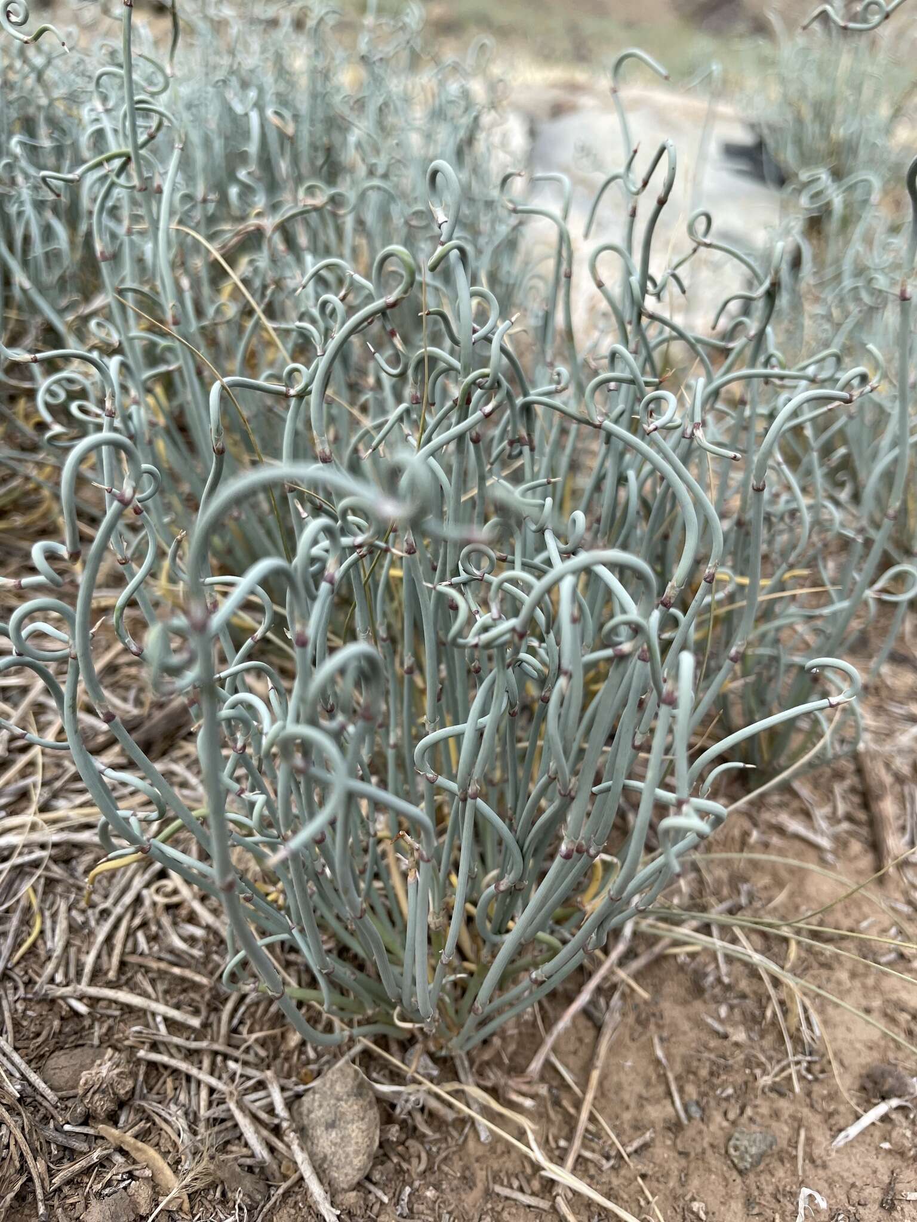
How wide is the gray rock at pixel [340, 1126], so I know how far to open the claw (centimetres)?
2.6 cm
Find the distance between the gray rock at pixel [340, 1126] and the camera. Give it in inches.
15.2 in
